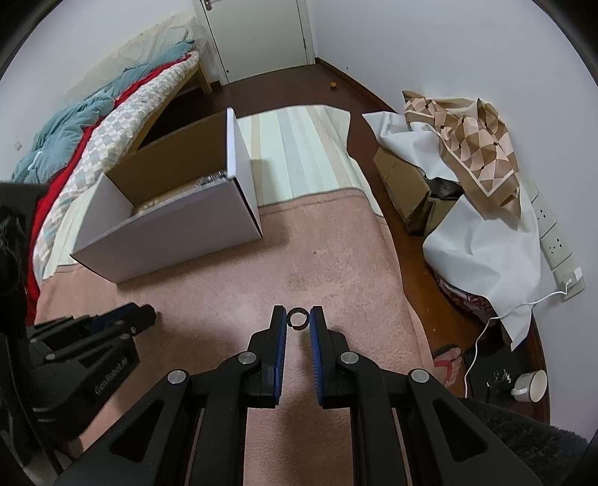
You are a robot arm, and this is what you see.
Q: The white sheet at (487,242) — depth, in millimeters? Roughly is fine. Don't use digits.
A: Four hundred twenty-three millimetres
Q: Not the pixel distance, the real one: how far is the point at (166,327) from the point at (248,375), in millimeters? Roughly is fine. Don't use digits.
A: One hundred thirty-six millimetres
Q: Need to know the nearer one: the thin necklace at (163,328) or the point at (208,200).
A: Not in this picture
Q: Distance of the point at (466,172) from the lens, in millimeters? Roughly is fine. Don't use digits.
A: Four hundred fifty-six millimetres
